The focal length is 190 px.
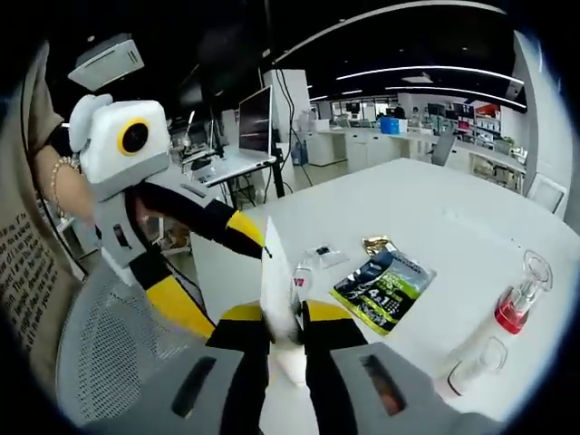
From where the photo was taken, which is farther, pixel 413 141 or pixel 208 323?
pixel 413 141

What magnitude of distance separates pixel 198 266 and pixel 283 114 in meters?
4.37

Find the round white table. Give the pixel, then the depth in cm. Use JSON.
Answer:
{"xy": [452, 209], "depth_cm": 39.6}

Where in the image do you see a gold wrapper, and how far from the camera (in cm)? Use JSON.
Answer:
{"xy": [375, 243], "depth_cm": 34.9}

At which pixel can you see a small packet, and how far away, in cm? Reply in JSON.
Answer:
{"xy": [322, 254], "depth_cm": 35.5}

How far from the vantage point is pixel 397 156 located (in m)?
2.31

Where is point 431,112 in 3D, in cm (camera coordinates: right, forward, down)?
(368.5, 330.1, -267.7)

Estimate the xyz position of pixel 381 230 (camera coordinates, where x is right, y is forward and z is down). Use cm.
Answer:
(20.5, 38.6, 3.0)

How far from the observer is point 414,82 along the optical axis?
3.40 m

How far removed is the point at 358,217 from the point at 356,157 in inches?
105.63

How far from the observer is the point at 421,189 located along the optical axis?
0.54m

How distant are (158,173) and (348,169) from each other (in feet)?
10.87

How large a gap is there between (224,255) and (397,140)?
2708mm

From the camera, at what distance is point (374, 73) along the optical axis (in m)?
3.65

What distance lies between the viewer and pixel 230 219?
141 millimetres

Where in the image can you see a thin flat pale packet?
(275, 272)

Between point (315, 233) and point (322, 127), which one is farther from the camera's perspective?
point (322, 127)

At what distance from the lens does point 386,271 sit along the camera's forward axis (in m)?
0.28

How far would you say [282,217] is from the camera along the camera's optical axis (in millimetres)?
519

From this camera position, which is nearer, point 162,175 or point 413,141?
point 162,175

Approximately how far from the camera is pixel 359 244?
1.184ft
